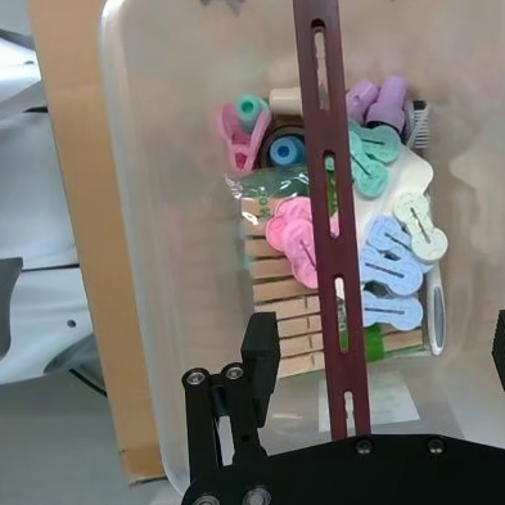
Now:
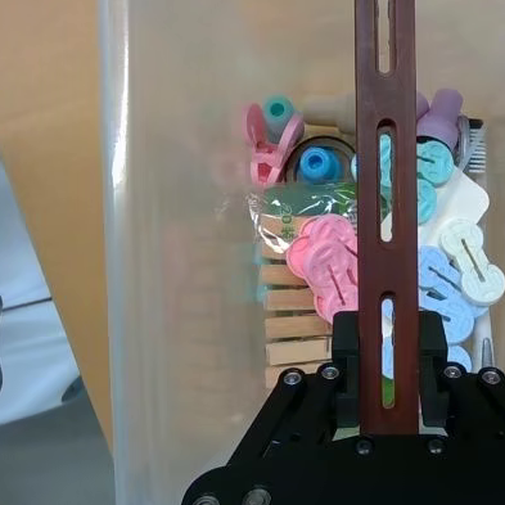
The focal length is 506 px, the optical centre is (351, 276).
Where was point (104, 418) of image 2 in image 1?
[115, 390]
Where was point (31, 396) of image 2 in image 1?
[17, 362]
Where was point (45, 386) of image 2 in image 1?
[31, 354]
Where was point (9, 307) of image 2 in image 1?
[19, 270]
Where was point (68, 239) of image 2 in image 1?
[108, 211]
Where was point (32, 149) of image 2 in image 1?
[87, 119]
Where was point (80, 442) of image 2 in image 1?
[48, 417]
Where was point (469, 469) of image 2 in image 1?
on the gripper
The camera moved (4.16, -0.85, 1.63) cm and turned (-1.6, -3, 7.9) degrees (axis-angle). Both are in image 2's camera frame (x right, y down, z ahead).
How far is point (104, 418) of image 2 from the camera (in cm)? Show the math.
Match in image 1: (115, 390)
Lens distortion: small
Without the rotation = (115, 390) rotated by (1.6, 3, -7.9) degrees = (164, 402)
Parallax in x = 164 - 104 = 60 px
Pixels from centre = 164 - 351 = -187 px
Depth = (focal length · move right - pixels from centre · move ahead) / parallax = (506 · 4.16 - (-187) · 1.63) / 60 = (2104.96 - (-304.81)) / 60 = 2409.77 / 60 = 40.2 cm
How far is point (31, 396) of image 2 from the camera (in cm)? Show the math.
Match in image 1: (17, 362)
Lens distortion: too large to triangulate
Estimated depth ≈ 67.6 cm
